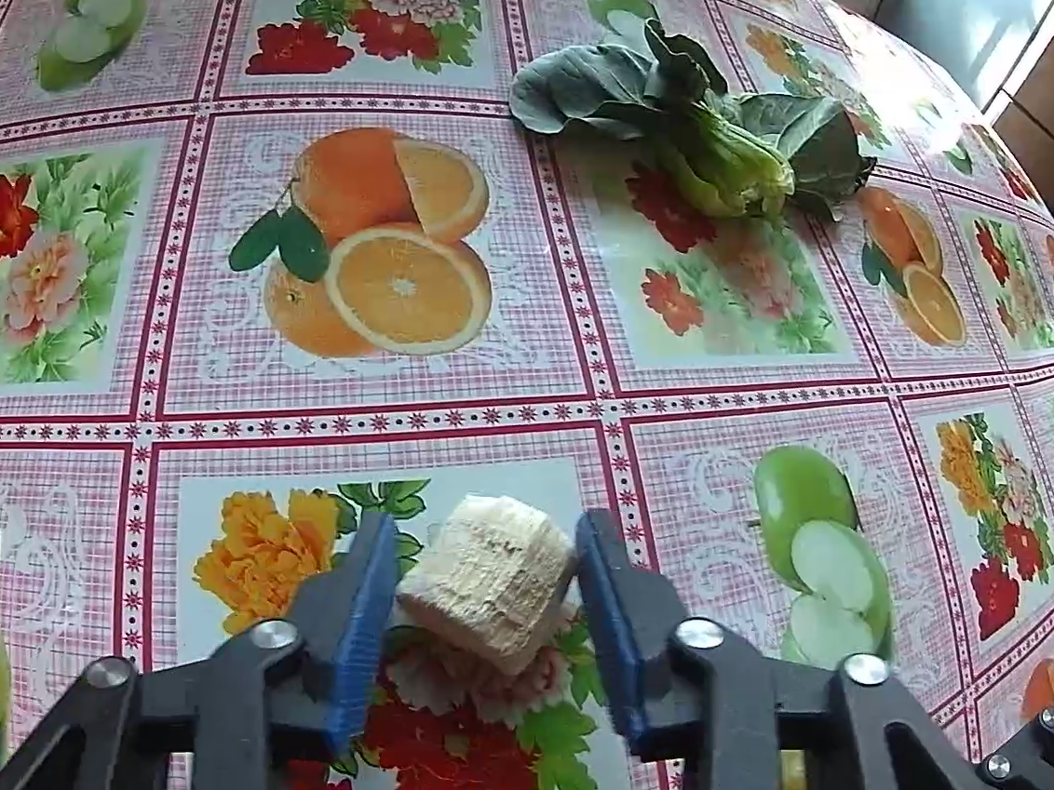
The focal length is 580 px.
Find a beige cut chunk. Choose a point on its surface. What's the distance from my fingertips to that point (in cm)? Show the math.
Where the fingertips would meet: pixel (483, 527), depth ≈ 13.1 cm
Beige cut chunk: pixel (490, 583), depth ≈ 10.1 cm
Forward = object depth - fingertip depth = 10.1 - 13.1 = -3.0 cm
Right of the fingertips ≈ 0.1 cm
Down from the fingertips ≈ 0.3 cm
Straight-line distance = √(forward² + right² + down²) = √((-3.0)² + 0.1² + 0.3²) = 3.0 cm
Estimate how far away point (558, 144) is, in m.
0.20
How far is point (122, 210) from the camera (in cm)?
15.5
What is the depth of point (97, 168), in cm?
15.8
